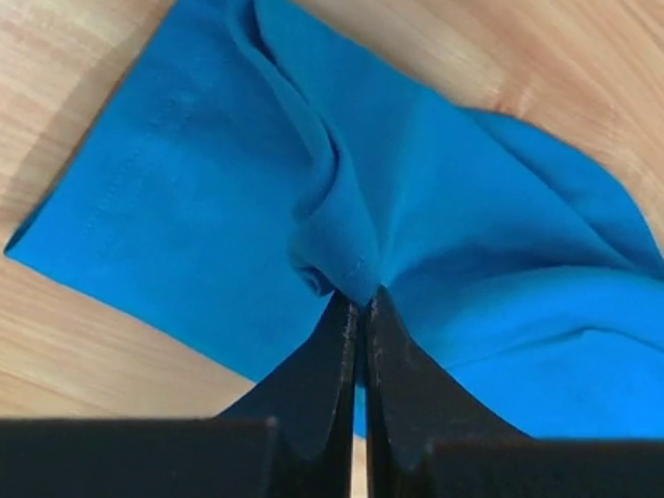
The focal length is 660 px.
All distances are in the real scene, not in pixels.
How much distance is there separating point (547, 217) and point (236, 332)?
0.133 m

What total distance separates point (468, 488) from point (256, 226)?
202 mm

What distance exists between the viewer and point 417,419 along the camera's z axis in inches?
3.03

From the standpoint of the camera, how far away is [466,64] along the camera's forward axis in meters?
0.227

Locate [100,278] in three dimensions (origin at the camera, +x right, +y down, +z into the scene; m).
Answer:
(-0.078, 0.010, 0.226)

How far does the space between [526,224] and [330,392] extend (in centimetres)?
19.6

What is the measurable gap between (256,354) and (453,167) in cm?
10.5

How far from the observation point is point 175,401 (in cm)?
27.0

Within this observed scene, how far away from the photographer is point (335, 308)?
129 mm

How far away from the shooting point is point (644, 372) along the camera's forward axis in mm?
341

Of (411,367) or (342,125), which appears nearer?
(411,367)

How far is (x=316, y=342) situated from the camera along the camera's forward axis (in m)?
0.109

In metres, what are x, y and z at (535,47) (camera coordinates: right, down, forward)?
(0.074, -0.073, 0.232)

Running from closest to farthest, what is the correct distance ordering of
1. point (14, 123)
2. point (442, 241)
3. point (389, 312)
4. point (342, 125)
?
point (389, 312), point (14, 123), point (342, 125), point (442, 241)

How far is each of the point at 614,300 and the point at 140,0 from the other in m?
0.232

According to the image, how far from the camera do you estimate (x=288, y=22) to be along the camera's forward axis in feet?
0.635

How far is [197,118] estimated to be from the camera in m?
0.206

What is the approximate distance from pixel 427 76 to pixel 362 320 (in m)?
0.129

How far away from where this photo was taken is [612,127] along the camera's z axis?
26.2cm

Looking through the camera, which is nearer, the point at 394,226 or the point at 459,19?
the point at 459,19

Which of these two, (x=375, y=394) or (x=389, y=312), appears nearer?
(x=375, y=394)

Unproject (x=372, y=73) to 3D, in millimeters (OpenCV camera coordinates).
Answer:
(13, -58, 212)

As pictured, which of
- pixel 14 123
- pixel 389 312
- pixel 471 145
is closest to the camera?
pixel 389 312
